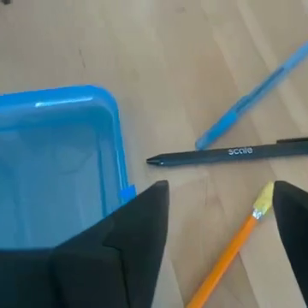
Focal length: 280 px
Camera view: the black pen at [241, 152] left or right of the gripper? I'm going with right.
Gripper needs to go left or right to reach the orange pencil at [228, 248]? It's right for the orange pencil at [228, 248].
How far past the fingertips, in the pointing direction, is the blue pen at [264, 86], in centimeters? Looks like 15.4 cm.
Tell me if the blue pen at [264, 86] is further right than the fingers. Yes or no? yes
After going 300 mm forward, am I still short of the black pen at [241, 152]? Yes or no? no
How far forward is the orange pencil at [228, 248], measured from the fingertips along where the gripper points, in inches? Around 2.6 in to go.
